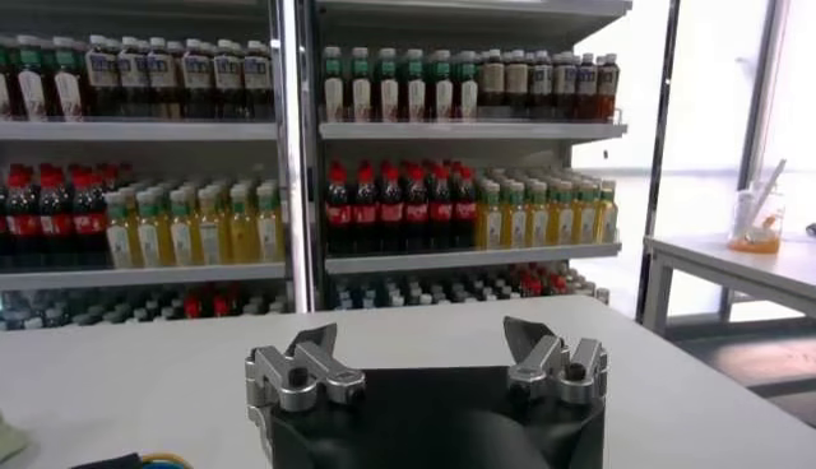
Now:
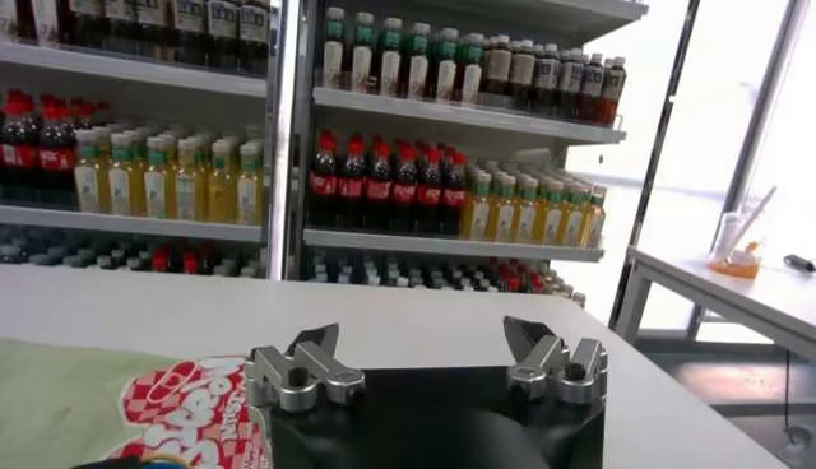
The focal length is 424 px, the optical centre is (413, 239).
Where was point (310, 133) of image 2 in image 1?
[320, 167]
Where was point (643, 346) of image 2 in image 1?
[673, 333]
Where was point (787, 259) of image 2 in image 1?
[809, 229]
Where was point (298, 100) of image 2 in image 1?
[307, 137]
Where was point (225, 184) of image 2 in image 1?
[245, 226]
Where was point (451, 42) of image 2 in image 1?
[445, 63]
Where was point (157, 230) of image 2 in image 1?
[185, 277]
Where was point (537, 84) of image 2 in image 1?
[533, 91]
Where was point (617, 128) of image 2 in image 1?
[618, 122]
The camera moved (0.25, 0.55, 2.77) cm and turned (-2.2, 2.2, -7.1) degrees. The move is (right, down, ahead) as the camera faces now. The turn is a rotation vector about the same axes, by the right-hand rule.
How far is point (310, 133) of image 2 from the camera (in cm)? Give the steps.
Match in image 1: (320, 167)
Lens distortion: small
Corrected for the turn = (320, 167) rotated by (2.2, -2.2, 7.1) degrees = (313, 137)
Disparity in y = 137 - 133 = 4 px, too small to triangulate
Estimated depth ~ 103.1 cm
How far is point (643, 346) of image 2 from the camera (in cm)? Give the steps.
Match in image 1: (673, 333)
Lens distortion: small
Corrected for the turn = (673, 333) rotated by (2.2, -2.2, 7.1) degrees = (637, 344)
Disparity in x = 637 - 643 = -6 px, too small to triangulate
Estimated depth ~ 219.4 cm
